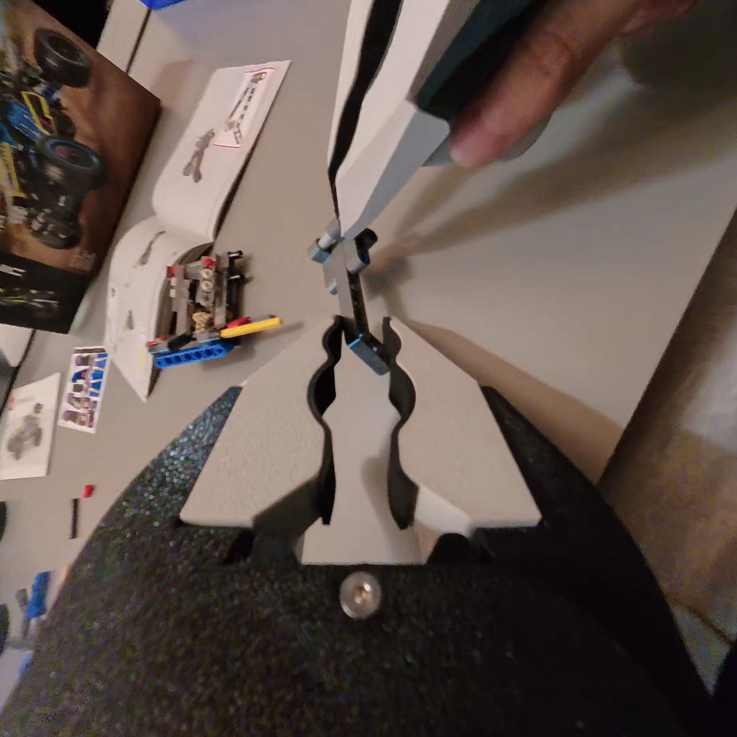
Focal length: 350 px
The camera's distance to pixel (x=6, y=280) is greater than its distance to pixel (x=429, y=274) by 150mm.
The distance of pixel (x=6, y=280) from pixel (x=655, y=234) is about 462mm.
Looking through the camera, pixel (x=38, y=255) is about 310mm away.
